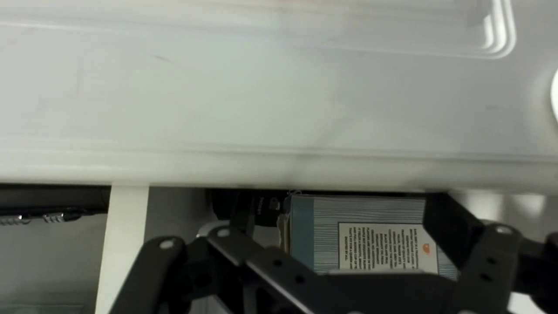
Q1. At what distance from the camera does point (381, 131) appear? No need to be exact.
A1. 136 mm.

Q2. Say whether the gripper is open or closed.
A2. The gripper is open.

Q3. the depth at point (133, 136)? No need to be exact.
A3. 124 mm.

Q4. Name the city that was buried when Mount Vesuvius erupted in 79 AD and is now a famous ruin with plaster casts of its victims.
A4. The city was Pompeii.

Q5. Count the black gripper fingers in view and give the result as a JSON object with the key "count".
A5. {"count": 2}

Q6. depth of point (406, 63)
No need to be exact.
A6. 144 mm.

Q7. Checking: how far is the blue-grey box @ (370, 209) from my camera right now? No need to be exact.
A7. 249 mm.

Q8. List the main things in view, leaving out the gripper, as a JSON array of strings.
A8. ["white tabletop", "clear plastic tray", "blue-grey striped box with a printed label", "white upright divider", "dark spiral-like item"]

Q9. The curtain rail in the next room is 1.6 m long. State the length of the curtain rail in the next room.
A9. The curtain rail is 1.6 m long.

